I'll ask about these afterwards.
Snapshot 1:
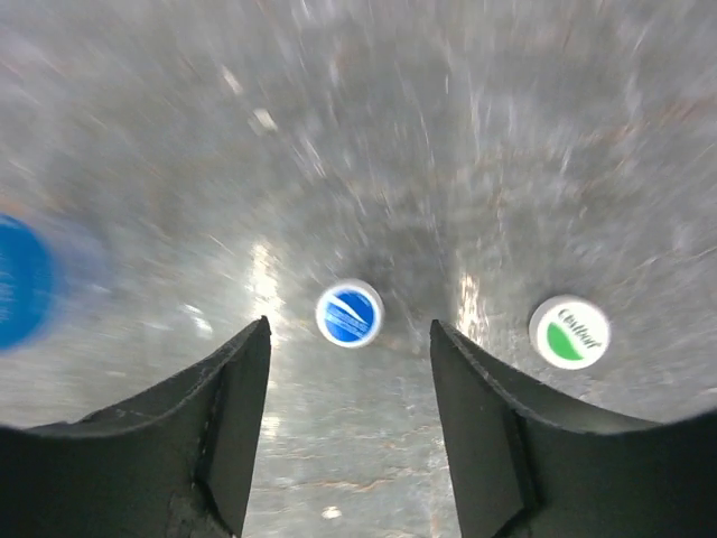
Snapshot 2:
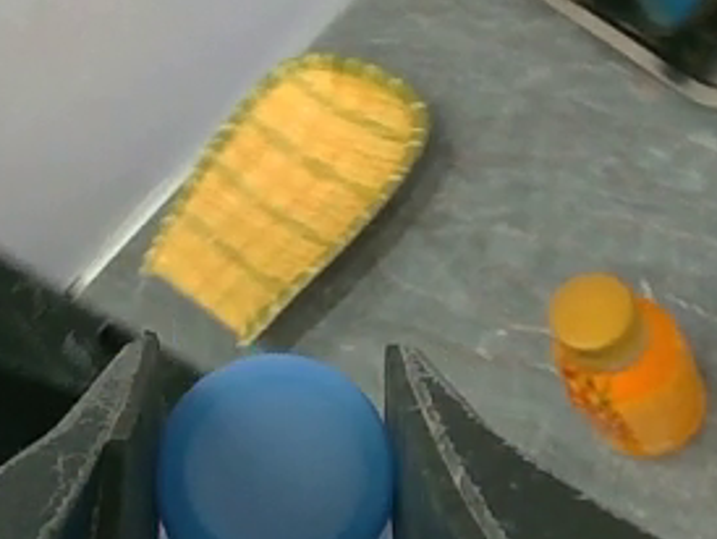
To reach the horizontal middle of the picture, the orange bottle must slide left.
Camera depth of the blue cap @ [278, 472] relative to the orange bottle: closer.
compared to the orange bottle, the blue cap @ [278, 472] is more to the left in this shot.
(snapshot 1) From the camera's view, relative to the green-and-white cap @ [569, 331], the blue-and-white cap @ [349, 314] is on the left.
